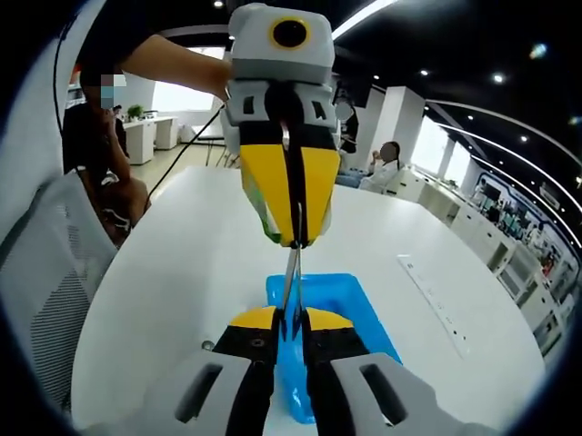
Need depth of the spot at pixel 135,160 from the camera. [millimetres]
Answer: Close to 2253 mm.
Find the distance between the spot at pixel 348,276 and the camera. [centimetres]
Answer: About 24.6 cm.
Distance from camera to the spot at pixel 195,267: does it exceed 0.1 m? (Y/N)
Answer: Y
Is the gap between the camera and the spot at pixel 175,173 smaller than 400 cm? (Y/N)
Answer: Y
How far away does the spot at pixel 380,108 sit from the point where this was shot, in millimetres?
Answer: Close to 3653 mm.
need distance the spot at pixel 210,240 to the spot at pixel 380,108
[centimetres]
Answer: Just about 487.0 cm.
